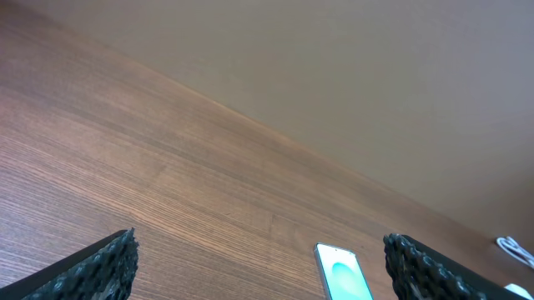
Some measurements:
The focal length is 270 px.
In image space from the wrist cam, does the gripper go up or down toward the phone?
Answer: Down.
Would a 100 mm advance of the TCP along its approach vector fall short of the phone?
Answer: Yes.
How far left or right should I steer the arm to line up with the phone?
Answer: Right: 95 mm.
